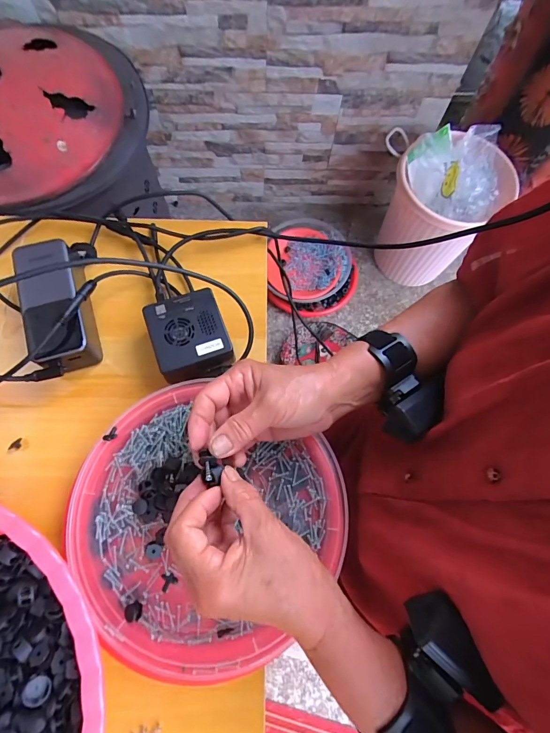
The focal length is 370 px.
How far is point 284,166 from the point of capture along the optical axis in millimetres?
978

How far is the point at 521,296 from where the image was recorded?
0.27 m

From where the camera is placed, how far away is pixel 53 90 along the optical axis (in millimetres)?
537

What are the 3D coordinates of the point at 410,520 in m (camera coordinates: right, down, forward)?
(0.109, 0.124, 0.299)

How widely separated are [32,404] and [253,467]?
0.790 ft

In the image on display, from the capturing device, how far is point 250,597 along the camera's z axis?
221mm

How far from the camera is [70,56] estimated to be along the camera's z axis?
57.4cm

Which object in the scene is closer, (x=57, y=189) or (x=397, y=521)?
(x=397, y=521)

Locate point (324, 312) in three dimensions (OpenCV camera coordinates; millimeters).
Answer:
(129, -142, 981)

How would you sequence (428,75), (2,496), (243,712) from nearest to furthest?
(243,712) → (2,496) → (428,75)

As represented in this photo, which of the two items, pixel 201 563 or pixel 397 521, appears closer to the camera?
pixel 201 563

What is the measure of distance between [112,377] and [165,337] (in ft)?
0.28

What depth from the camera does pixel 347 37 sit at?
0.70 meters

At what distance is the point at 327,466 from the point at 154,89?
2.733 feet

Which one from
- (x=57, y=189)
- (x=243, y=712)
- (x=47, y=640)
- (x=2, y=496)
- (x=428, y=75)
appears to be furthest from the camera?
(x=428, y=75)

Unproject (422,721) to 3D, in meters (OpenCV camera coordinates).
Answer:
(0.085, 0.204, 0.215)

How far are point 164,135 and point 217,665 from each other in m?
0.98

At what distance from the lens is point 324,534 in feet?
1.09

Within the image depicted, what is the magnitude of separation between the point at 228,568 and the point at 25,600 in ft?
0.52

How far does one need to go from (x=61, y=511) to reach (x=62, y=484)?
0.02 m

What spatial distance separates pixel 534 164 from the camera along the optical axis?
2.782ft

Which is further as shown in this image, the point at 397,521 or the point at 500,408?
the point at 397,521

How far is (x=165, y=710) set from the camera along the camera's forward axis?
0.31 metres
